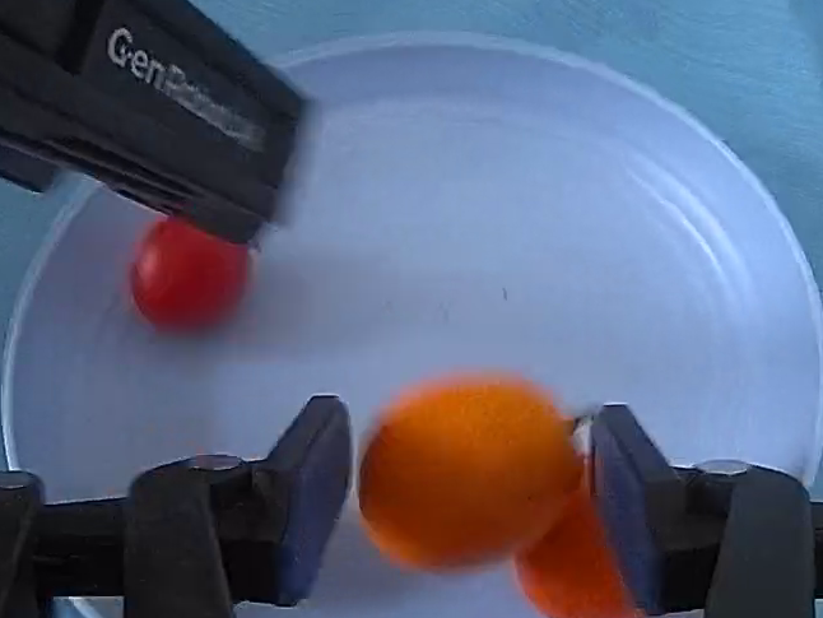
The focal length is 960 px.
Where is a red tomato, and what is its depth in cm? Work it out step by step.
Pixel: (187, 279)
Opposite edges: (134, 258), (238, 303)
Size in pixels = √((238 − 134)² + (303 − 258)²) = 113 px
Physical size ≈ 2.8 cm
Depth = focal length × physical size / size in pixels = 960 × 2.8 / 113 = 23.8 cm
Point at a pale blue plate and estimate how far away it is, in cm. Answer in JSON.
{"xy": [492, 204], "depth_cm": 25.8}
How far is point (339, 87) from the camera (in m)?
0.272
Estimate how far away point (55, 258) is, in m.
0.226
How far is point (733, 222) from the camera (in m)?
0.236
